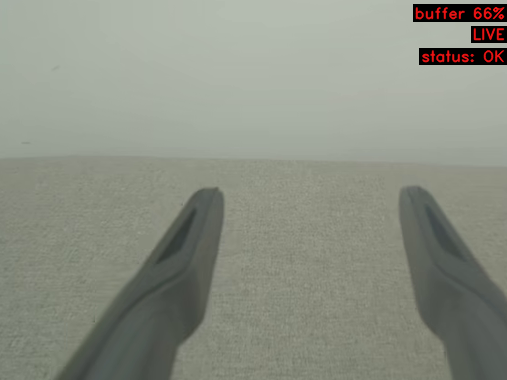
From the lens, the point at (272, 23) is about 555 mm away.
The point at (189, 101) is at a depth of 616 mm.
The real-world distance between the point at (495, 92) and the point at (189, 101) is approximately 421 mm.
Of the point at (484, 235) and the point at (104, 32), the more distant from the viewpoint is the point at (104, 32).
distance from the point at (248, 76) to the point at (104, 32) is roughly 183 mm
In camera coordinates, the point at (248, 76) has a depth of 592 mm.
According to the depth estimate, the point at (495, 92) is 576 mm from the camera.
